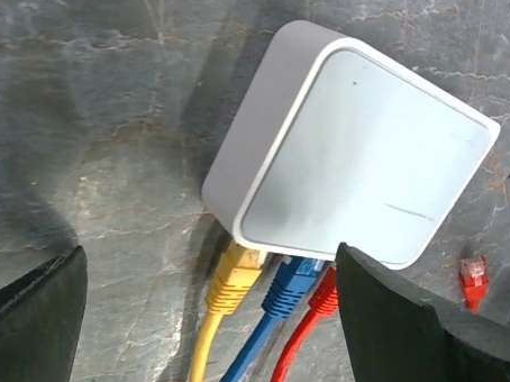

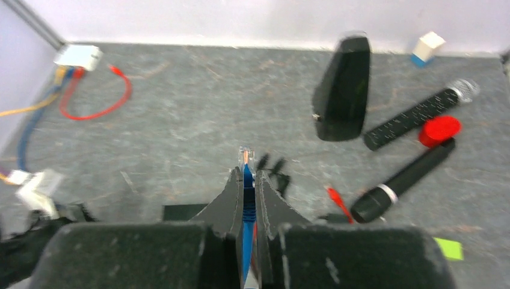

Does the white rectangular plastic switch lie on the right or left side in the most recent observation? left
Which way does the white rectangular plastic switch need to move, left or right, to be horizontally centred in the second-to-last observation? left
